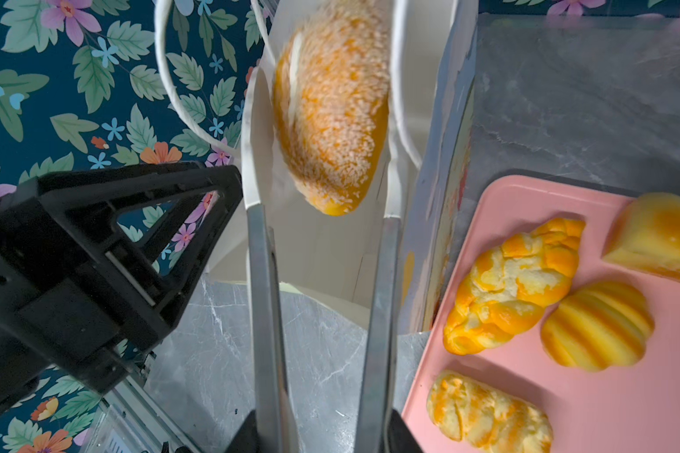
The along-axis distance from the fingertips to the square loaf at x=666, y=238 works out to 15.5 centimeters.
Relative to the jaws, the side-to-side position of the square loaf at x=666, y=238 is 28.1 centimeters right.
